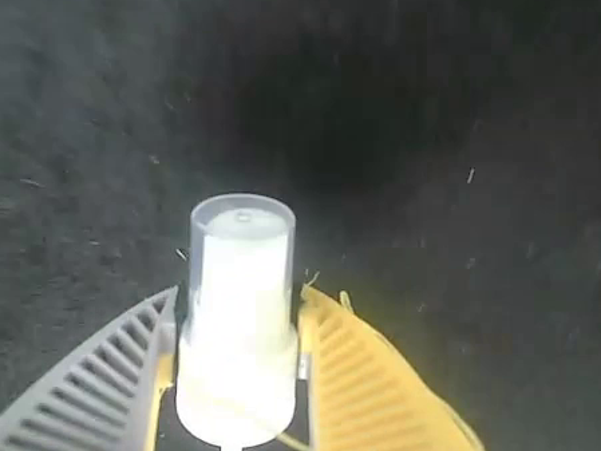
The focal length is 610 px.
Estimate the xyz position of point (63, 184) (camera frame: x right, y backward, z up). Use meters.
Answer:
(-0.058, -0.146, 0.010)

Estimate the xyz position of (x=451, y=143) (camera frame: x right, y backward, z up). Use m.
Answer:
(0.039, -0.158, 0.021)

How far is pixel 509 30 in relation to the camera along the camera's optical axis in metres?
0.145

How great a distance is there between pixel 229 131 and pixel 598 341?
0.140 m

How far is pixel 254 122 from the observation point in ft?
0.482

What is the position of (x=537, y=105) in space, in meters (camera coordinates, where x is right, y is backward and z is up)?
(0.059, -0.156, 0.030)

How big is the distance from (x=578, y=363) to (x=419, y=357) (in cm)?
5.5

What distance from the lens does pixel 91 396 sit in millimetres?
96

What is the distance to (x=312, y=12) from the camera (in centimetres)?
13.7

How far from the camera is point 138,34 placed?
0.132 meters

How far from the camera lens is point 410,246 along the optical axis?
172 mm

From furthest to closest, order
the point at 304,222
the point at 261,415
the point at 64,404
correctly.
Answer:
the point at 304,222 → the point at 261,415 → the point at 64,404

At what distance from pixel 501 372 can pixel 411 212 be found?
2.92 inches

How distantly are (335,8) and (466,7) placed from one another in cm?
3.0

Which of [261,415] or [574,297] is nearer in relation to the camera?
[261,415]

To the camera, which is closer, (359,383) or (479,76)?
(359,383)

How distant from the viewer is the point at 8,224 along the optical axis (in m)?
0.149

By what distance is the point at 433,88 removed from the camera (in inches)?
5.92

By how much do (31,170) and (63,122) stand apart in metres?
0.015

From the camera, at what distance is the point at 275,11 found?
0.135 m

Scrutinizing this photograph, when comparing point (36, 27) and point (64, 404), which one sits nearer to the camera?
point (64, 404)

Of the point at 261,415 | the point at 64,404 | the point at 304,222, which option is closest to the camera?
the point at 64,404

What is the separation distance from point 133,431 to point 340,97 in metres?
0.091
